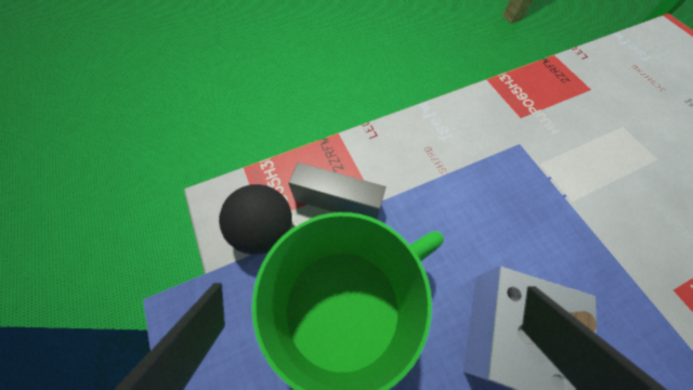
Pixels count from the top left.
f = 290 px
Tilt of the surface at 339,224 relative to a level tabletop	89°
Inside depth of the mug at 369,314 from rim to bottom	8 cm
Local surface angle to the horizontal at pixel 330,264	0°
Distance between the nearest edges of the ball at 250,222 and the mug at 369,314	2 cm
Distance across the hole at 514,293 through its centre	1 cm
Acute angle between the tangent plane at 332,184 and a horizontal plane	0°
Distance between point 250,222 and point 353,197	8 cm
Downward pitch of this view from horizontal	65°
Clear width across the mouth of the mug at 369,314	9 cm
